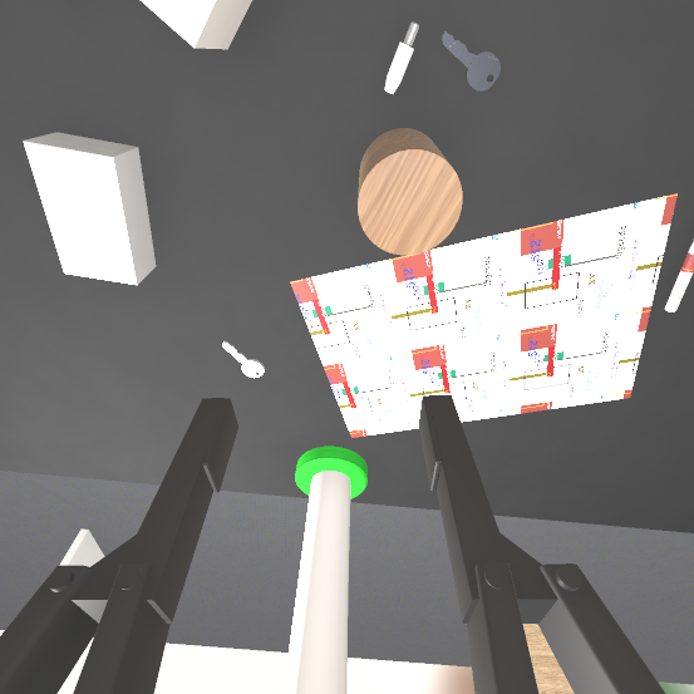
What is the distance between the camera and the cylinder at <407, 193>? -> 0.214 m
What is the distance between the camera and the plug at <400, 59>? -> 0.229 m
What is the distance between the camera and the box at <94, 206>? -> 0.264 m
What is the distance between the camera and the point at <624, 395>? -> 0.396 m
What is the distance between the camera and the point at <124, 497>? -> 2.124 m
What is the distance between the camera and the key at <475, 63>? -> 0.234 m
